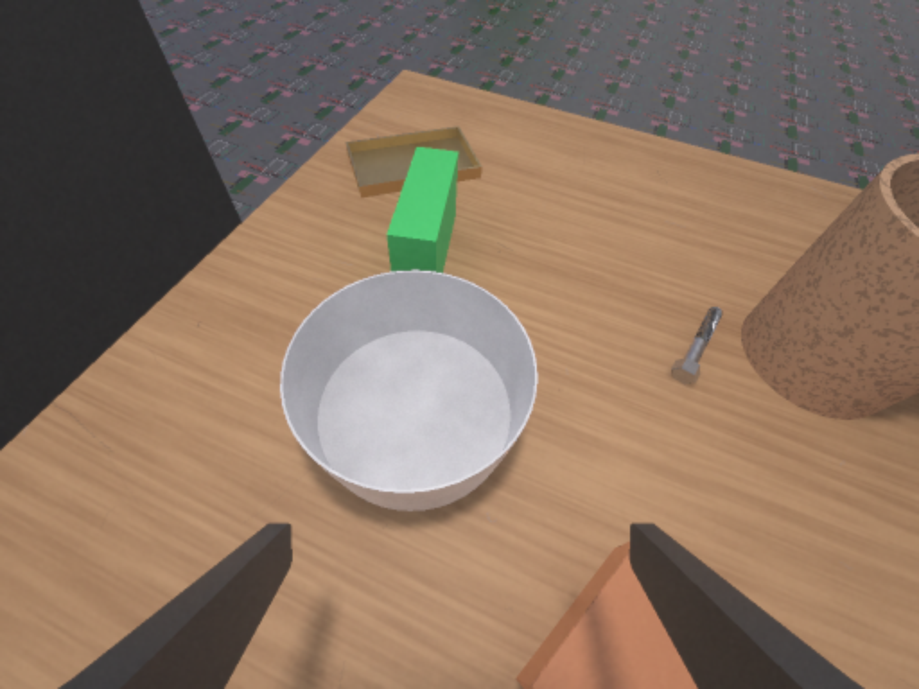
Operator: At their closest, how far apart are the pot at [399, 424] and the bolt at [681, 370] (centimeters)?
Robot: Approx. 9 cm
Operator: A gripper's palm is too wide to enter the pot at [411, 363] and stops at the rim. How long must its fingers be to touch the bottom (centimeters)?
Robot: Approx. 4 cm
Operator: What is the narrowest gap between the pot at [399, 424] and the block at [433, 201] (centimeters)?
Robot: Approx. 2 cm
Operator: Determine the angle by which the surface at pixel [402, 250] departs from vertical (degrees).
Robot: Approx. 0°
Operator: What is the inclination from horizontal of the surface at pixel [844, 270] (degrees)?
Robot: Approx. 89°
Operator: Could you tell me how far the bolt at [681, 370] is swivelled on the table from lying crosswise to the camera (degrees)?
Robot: Approx. 54°
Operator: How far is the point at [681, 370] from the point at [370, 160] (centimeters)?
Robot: Approx. 26 cm
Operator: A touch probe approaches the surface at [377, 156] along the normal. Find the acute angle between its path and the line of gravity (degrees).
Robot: Approx. 2°
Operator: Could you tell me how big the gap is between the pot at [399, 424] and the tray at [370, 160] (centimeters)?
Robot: Approx. 12 cm
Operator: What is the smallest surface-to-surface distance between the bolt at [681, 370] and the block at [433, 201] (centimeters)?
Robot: Approx. 14 cm
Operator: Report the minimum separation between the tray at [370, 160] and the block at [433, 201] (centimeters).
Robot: Approx. 3 cm
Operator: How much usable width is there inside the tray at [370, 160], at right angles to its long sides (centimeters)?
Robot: Approx. 5 cm
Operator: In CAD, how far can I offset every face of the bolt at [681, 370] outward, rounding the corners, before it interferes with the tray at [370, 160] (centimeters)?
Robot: Approx. 19 cm
